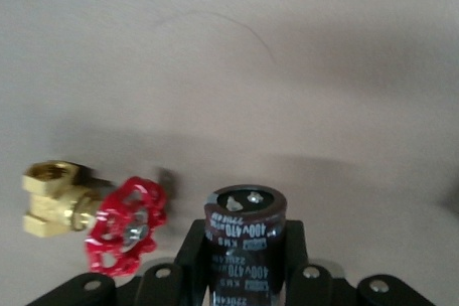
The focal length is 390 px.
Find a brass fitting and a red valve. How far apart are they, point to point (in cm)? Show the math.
Brass fitting: pixel (64, 204), depth ≈ 19.9 cm
Red valve: pixel (128, 217), depth ≈ 18.3 cm
Difference across the image ≈ 3.9 cm
Depth difference = 19.9 - 18.3 = 1.6 cm
Straight-line distance = √(difference across the image² + depth difference²) = √(3.9² + 1.6²) = 4.2 cm
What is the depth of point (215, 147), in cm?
21.1
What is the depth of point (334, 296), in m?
0.113
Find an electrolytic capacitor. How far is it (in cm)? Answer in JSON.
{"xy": [244, 214], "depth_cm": 13.1}
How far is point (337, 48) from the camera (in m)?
0.194
